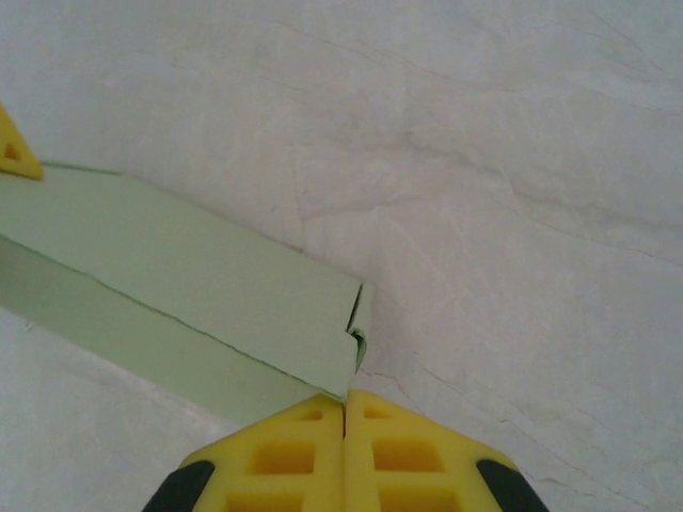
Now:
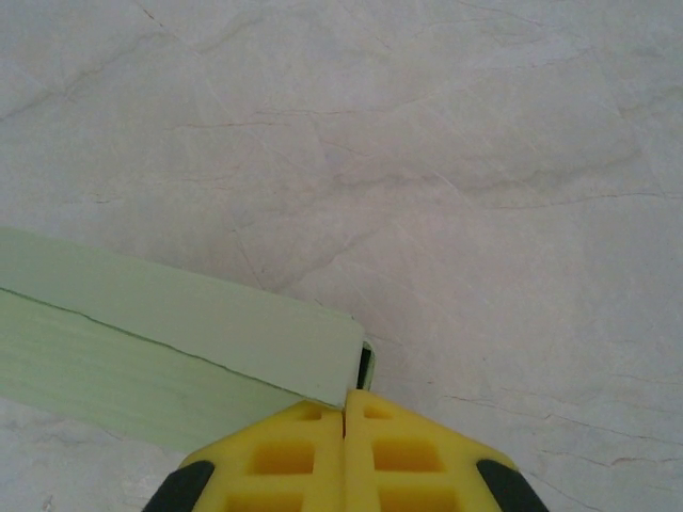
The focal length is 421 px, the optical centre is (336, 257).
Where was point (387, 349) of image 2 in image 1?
[390, 308]
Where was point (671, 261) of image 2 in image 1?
[672, 333]
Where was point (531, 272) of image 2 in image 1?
[546, 292]
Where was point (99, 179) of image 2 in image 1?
[181, 42]
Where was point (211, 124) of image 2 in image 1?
[309, 33]
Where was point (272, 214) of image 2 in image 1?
[333, 144]
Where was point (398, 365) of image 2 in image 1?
[393, 325]
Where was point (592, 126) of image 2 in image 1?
[660, 184]
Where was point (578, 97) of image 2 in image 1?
[660, 152]
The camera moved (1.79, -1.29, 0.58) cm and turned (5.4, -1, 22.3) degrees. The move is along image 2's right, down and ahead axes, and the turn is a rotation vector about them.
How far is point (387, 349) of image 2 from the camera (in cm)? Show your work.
In image 1: (390, 308)
Lens distortion: small
With the camera's turn undone = (390, 308) rotated by (-5.4, 1, -22.3) degrees = (421, 322)
Disparity in x = 421 - 387 = 34 px
Pixels from centre = 421 - 336 = 85 px
Depth = (focal length * move right - pixels from centre * move ahead) / disparity = (421 * 1.79 - 85 * 0.58) / 34 = (753.59 - 49.3) / 34 = 704.29 / 34 = 20.7 cm
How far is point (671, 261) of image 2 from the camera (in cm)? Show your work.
In image 1: (672, 333)
Lens distortion: small
With the camera's turn undone = (672, 333) rotated by (-5.4, 1, -22.3) degrees = (698, 236)
Disparity in x = 698 - 671 = 27 px
Pixels from centre = 698 - 336 = 362 px
Depth = (focal length * move right - pixels from centre * move ahead) / disparity = (421 * 1.79 - 362 * 0.58) / 27 = (753.59 - 209.96) / 27 = 543.63 / 27 = 20.1 cm
